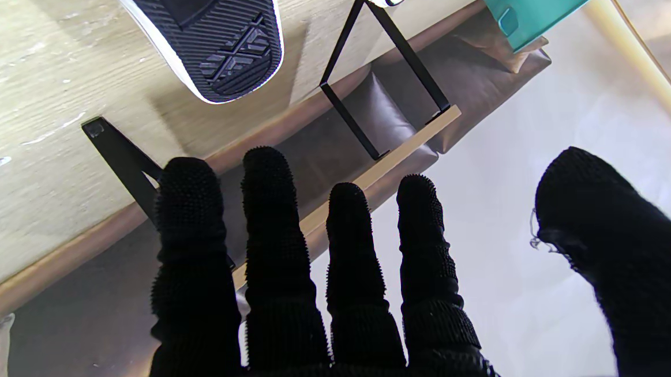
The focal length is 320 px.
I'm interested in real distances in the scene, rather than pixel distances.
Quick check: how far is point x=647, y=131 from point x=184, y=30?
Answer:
98.1 cm
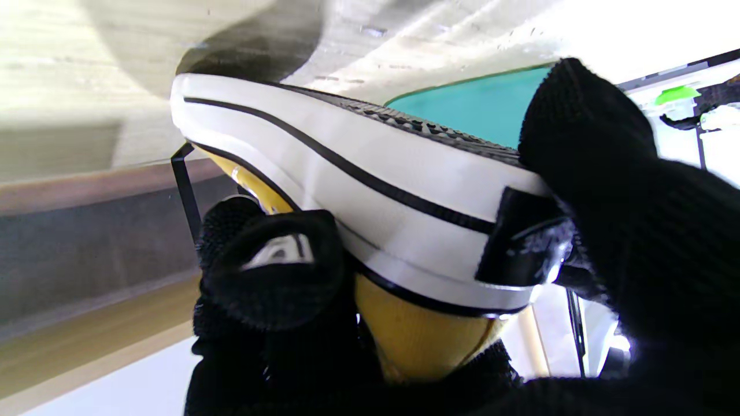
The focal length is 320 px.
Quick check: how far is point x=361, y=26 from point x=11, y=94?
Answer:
16.5 cm
